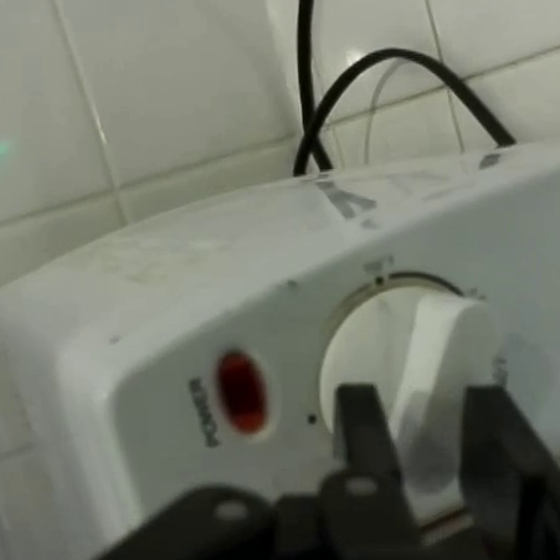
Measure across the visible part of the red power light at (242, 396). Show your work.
Real size ≈ 1.7 cm
Opposite edges: (234, 351), (250, 434)
Size in the image = √((250 − 234)² + (434 − 351)²) = 85 px
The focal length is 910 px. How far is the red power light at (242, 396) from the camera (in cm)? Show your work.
Depth = focal length × real size / size in the image = 910 × 1.7 / 85 = 18.2 cm
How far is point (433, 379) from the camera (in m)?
0.175
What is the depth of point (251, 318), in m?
0.175
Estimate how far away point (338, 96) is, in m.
0.434
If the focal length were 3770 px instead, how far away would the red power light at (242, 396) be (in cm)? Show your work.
Depth = focal length × real size / size in the image = 3770 × 1.7 / 85 = 75.4 cm
